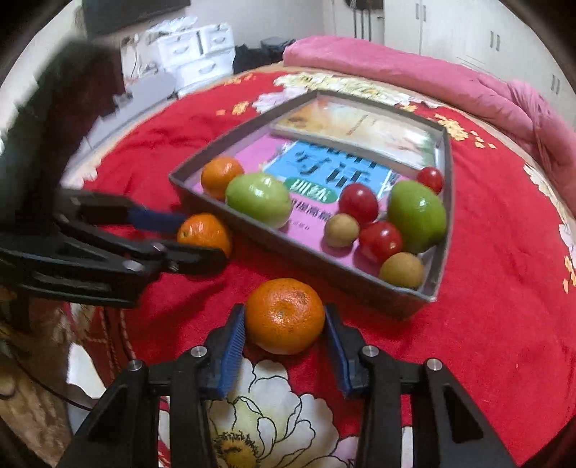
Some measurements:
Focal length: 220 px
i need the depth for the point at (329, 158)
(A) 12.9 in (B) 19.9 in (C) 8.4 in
(C)
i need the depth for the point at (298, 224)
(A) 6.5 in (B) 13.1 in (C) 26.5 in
(A)
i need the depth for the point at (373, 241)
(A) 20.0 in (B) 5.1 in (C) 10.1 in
(B)
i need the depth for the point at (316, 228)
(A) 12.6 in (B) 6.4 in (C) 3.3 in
(B)
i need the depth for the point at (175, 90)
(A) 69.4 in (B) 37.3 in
(B)
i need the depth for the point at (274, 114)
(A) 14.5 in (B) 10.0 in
(B)
